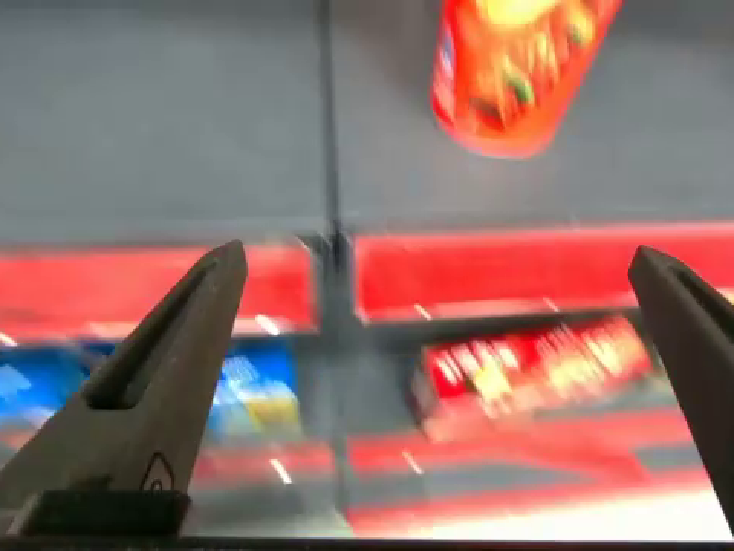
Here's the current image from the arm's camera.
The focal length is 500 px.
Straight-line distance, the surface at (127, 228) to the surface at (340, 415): 0.437 m.
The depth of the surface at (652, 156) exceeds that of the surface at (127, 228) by 0.033 m.
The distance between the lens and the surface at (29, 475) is 0.067 m.
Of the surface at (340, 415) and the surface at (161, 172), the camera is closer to the surface at (161, 172).
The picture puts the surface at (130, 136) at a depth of 0.240 m.
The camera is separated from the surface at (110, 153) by 0.234 m.
